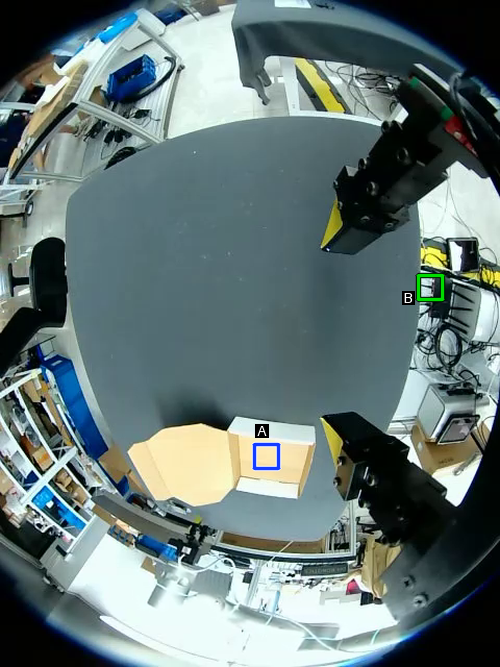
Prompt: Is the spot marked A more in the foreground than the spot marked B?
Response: yes

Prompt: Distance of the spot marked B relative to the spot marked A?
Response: approx 101.7 centimetres

